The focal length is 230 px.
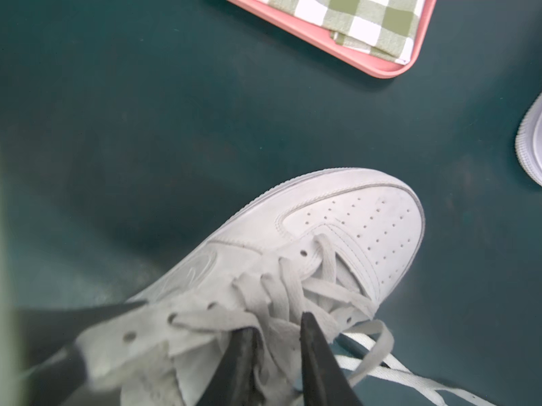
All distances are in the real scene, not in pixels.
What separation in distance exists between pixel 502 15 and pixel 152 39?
357 millimetres

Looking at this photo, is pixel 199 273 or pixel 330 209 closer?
pixel 199 273

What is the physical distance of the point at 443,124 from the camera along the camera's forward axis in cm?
22.3

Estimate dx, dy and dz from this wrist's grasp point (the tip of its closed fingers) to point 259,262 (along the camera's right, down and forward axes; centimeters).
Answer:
(-0.6, -2.3, 1.4)

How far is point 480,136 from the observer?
0.228 m

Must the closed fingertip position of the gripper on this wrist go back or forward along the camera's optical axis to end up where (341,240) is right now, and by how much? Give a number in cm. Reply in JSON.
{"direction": "forward", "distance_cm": 3.8}

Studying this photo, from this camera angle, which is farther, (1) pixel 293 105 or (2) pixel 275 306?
(1) pixel 293 105

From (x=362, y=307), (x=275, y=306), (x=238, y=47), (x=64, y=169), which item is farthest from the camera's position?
(x=238, y=47)

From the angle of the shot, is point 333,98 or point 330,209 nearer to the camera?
point 330,209

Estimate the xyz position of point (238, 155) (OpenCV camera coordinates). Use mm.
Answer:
(-27, -38, 194)

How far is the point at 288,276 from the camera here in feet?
0.348

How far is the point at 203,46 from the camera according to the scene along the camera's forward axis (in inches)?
7.70

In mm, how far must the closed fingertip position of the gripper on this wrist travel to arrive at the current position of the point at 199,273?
40

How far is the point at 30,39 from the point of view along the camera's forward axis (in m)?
0.177

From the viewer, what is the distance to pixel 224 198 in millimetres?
190

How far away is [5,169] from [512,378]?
1.517ft

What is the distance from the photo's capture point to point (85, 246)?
6.83 inches

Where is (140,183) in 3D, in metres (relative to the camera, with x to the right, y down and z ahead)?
(-0.104, -0.015, 0.182)

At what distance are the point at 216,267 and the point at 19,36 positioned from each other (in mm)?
238

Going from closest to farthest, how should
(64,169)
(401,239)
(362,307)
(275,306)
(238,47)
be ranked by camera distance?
(275,306) → (362,307) → (401,239) → (64,169) → (238,47)

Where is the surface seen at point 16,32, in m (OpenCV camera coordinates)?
(-0.199, -0.125, 0.176)

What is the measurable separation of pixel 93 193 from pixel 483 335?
0.361m

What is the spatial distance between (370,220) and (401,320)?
119 mm

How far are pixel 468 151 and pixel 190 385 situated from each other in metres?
0.289

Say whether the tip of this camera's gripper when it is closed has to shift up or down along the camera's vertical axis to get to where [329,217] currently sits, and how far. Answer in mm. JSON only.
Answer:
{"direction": "up", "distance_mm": 41}

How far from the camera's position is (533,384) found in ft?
0.717

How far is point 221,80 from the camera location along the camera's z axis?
0.196 meters
